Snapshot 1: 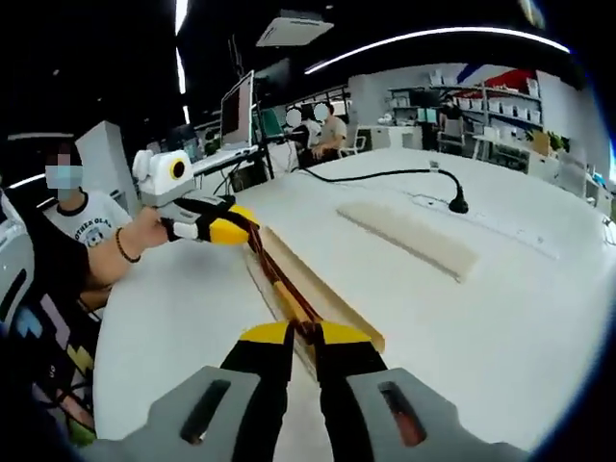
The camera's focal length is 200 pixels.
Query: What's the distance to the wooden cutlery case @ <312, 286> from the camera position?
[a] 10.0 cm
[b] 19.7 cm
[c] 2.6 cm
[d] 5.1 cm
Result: [b]
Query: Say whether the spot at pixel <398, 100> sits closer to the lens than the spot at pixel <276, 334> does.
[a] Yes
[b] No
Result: [b]
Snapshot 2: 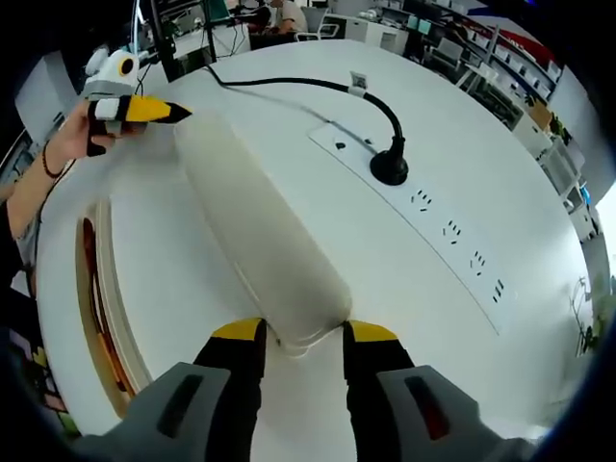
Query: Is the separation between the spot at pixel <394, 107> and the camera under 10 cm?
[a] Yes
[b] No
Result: [b]
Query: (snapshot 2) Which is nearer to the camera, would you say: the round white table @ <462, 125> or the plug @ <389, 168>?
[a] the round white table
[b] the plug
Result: [b]
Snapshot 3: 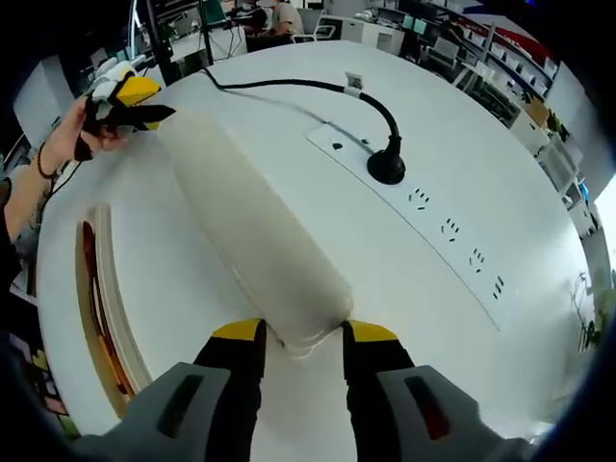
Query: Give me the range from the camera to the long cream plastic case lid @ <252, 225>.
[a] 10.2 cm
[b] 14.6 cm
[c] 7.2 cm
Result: [b]
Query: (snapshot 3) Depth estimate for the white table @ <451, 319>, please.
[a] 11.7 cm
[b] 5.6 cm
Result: [a]
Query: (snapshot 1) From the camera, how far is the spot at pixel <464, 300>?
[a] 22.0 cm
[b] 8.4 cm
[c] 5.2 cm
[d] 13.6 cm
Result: [d]
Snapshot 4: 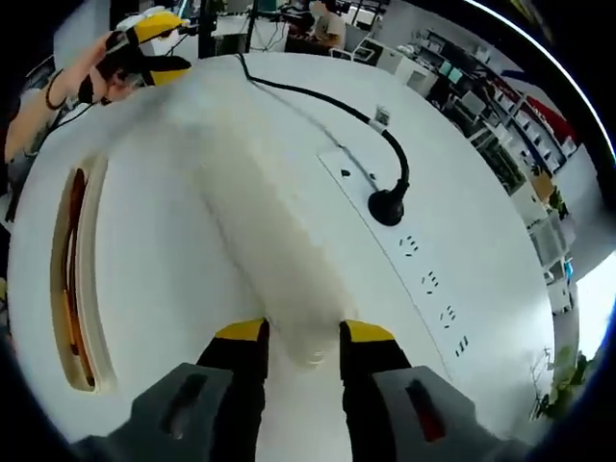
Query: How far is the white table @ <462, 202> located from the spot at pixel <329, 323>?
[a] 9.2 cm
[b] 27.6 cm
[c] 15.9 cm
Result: [b]
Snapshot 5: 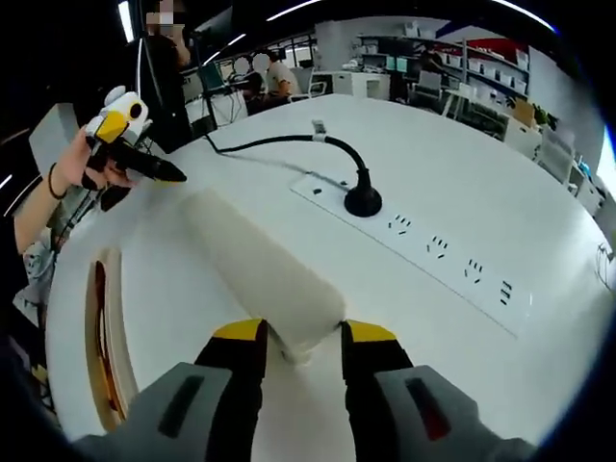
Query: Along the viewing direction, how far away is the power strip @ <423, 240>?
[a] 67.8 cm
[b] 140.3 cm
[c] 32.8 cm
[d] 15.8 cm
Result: [d]
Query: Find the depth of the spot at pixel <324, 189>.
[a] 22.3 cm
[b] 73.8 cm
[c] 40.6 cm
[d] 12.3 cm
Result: [a]
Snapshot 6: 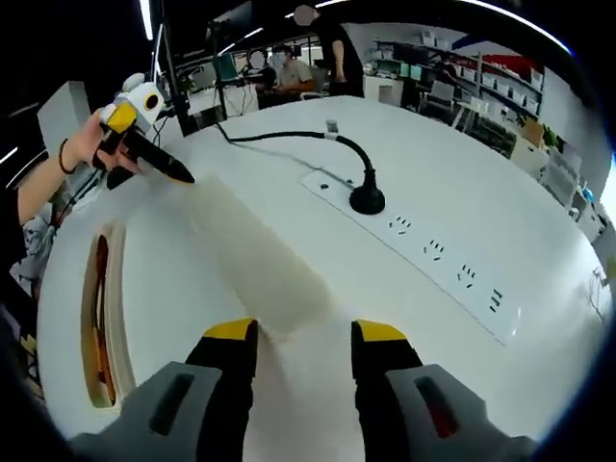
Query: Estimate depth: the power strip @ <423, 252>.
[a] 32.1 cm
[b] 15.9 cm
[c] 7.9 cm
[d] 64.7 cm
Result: [b]
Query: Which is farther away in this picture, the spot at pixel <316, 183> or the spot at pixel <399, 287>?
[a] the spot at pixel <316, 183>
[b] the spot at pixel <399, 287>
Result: [a]
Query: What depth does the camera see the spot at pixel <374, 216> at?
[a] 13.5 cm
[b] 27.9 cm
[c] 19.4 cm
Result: [c]
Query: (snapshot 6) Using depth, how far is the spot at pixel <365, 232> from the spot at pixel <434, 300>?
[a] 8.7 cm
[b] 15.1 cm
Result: [a]
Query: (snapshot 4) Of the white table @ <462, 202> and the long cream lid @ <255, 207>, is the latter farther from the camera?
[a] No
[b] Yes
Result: [a]
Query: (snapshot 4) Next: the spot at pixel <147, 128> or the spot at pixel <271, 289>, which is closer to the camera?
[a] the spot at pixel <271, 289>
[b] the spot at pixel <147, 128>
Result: [a]
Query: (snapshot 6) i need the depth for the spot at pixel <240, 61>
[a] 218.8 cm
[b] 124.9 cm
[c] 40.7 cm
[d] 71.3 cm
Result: [a]
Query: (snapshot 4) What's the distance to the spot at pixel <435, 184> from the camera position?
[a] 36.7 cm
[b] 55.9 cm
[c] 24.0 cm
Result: [c]
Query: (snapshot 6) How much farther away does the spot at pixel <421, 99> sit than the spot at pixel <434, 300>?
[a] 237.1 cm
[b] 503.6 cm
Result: [a]
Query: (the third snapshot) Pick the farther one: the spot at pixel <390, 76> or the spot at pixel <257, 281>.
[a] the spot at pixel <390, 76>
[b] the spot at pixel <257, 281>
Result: [a]
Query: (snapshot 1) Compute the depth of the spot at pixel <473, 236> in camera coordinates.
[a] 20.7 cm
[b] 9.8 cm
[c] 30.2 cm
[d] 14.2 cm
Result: [a]
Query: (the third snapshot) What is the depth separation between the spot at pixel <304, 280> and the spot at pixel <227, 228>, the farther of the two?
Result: 2.1 cm.
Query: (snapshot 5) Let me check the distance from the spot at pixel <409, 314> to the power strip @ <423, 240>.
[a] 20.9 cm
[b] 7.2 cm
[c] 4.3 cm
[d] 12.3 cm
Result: [b]
